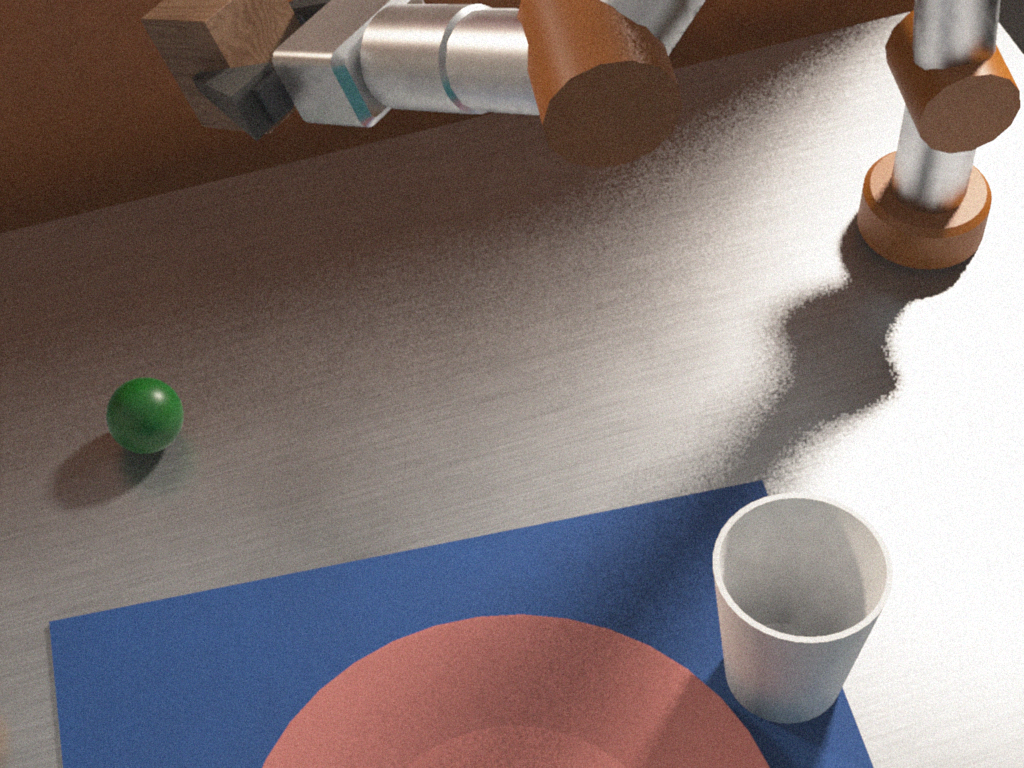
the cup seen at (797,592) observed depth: 1001 mm
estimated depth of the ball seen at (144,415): 1073 mm
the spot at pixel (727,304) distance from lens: 1168 mm
